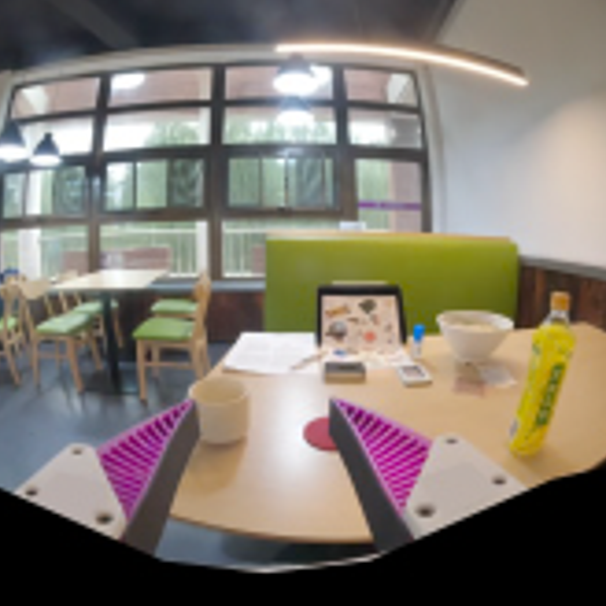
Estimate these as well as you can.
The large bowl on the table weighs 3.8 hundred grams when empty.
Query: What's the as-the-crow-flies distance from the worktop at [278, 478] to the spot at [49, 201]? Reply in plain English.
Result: Somewhere around 13 feet.
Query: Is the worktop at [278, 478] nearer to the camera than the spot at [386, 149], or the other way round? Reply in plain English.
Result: The worktop at [278, 478] is closest.
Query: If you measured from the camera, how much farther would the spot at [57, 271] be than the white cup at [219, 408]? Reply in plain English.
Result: Depth difference is 8 feet.
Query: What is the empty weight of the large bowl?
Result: 3.8 hundred grams
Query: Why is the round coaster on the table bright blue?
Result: It isn't blue; it's red.
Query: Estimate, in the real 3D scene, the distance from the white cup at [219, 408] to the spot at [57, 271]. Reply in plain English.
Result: About 12 feet, straight-line.
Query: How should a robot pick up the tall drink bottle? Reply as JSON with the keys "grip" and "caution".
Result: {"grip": "close the fingers around the middle of the body and keep it upright", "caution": "squeeze gently so the bottle does not deform or slip"}
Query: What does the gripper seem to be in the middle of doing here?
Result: Possibly moving the cup toward the coaster
